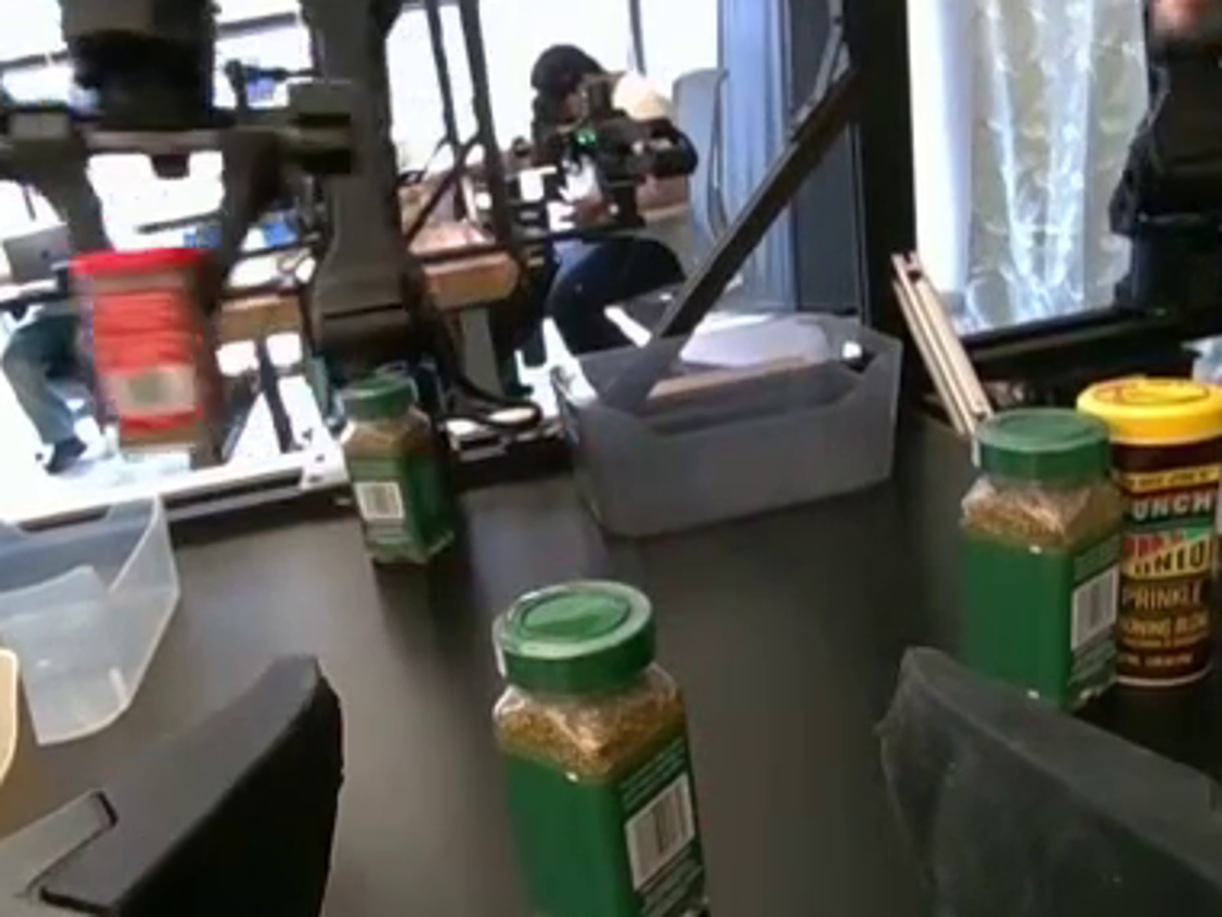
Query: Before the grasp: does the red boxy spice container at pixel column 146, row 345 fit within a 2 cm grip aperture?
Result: no
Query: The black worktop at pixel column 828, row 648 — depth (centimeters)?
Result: Roughly 49.9 cm.
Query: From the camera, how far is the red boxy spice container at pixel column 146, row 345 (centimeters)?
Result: Looks like 41.7 cm.
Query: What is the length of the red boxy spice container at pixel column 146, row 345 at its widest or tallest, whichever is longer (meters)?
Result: 0.080 m end to end.
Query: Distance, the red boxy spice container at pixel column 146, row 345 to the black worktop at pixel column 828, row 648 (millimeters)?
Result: Just about 336 mm.
